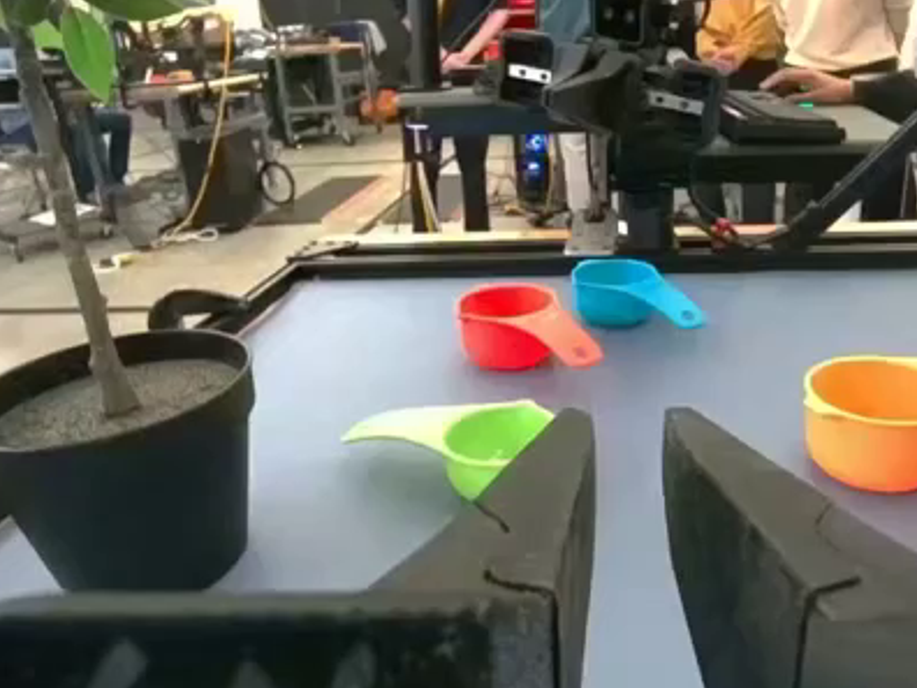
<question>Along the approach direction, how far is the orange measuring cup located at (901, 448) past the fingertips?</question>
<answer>9.4 in</answer>
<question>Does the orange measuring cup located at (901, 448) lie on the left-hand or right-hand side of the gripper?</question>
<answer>right</answer>
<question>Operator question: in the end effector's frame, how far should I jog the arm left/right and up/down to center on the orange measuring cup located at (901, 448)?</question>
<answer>right 6.4 in, then down 5.6 in</answer>
